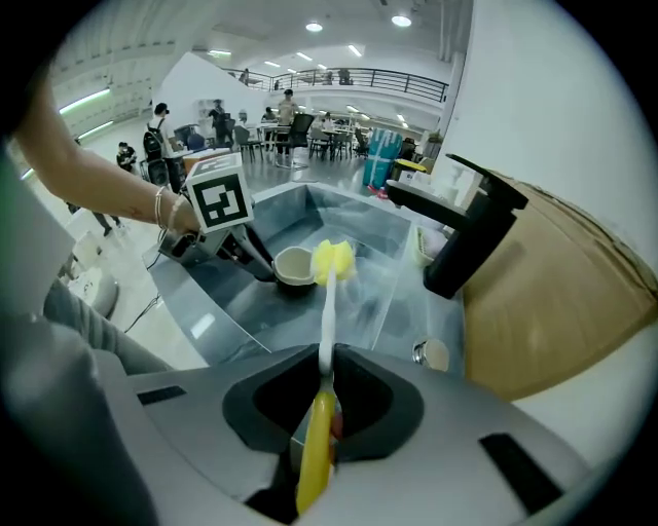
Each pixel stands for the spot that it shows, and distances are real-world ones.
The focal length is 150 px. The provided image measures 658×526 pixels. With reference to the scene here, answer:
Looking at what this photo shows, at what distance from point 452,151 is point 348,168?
2724 millimetres

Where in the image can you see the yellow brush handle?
(316, 452)

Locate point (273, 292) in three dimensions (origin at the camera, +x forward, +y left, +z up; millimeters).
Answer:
(316, 115, -53)

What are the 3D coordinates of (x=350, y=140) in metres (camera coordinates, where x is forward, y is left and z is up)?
(3.775, -0.640, 3.739)

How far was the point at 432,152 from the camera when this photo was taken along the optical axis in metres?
3.297

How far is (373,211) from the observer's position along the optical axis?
40.6cm

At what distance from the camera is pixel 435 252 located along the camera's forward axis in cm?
23.6

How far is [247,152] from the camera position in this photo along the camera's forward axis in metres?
2.935

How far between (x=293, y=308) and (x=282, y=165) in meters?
3.415

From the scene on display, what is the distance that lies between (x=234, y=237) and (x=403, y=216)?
39.2 centimetres

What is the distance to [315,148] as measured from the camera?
3608 millimetres

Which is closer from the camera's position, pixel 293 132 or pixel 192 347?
pixel 192 347

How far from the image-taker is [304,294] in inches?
12.88

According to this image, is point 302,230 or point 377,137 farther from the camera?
point 377,137

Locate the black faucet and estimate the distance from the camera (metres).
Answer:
(469, 231), 0.139 metres

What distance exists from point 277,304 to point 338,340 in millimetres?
139

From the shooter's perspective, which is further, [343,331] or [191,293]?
[343,331]

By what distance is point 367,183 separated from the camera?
242.2cm

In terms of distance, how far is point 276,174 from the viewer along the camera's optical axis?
8.217ft
